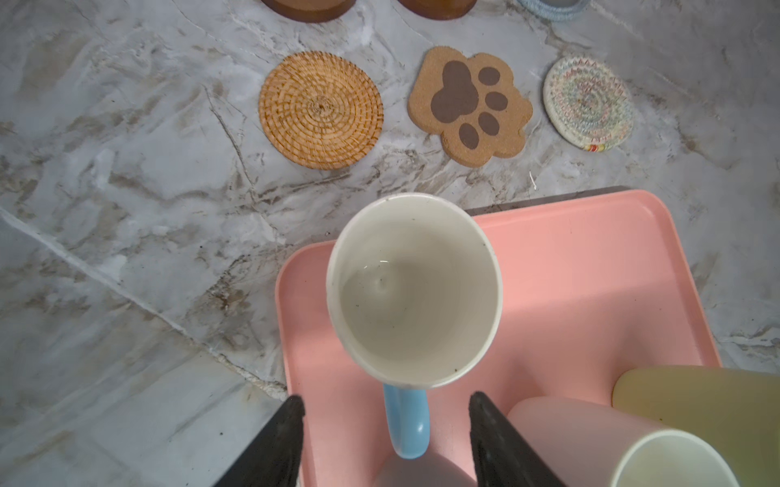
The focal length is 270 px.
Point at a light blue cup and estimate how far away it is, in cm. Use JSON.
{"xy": [415, 230], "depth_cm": 15.9}
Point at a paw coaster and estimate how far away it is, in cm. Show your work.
Position in the image: (467, 104)
Edges: (411, 93), (526, 122)
Size in pixels = √((526 − 411)² + (122 − 93)²) = 119 px
True size ≈ 11.8 cm
Depth = focal length × true size / size in pixels = 270 × 11.8 / 119 = 26.8 cm
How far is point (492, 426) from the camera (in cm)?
7.6
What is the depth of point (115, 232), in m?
0.201
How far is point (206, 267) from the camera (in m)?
0.207
